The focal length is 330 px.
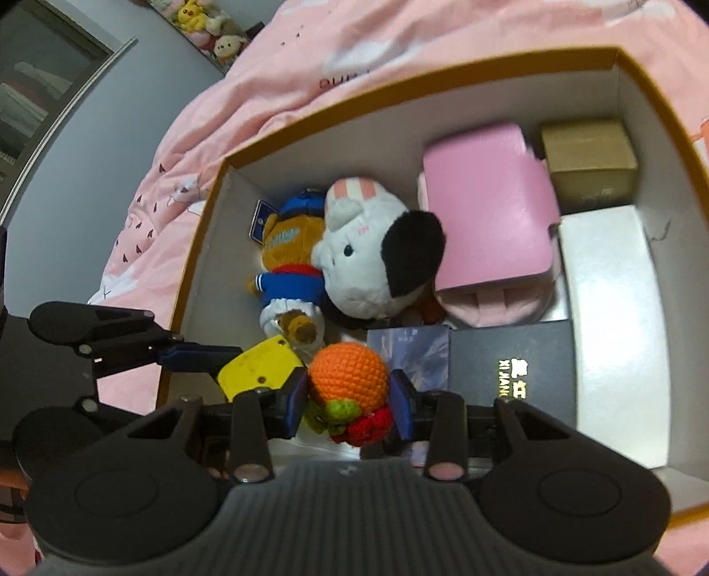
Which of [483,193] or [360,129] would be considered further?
[360,129]

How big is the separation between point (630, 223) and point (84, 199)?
1610 millimetres

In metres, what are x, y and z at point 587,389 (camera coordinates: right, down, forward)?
(0.125, 0.047, 0.138)

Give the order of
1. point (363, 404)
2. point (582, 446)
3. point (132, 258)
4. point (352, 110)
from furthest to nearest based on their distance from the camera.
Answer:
point (132, 258) → point (352, 110) → point (363, 404) → point (582, 446)

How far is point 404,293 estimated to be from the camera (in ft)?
0.631

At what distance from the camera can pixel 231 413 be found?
0.088 meters

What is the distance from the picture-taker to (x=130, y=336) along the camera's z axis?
155mm

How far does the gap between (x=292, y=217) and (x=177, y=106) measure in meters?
1.729

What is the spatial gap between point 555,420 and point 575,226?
5.83 inches

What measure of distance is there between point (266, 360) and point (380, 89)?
18.0 centimetres

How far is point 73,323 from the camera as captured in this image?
135mm

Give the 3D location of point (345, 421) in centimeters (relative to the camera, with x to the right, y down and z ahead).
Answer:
(-0.2, 4.9, 12.8)

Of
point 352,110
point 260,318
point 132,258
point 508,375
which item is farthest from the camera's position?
point 132,258

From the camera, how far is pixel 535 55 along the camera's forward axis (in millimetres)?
125

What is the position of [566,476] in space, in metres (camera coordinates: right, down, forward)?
(0.043, 0.035, 0.048)

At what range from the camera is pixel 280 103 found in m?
0.359

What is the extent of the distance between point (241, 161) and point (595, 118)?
0.263 metres

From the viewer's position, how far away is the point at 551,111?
0.155 metres

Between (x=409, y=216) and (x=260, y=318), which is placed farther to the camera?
(x=260, y=318)

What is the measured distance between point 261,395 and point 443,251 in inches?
5.13

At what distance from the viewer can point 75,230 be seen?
1.007 metres

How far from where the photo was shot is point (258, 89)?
0.356 m

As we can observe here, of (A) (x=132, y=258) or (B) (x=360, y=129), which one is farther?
(A) (x=132, y=258)
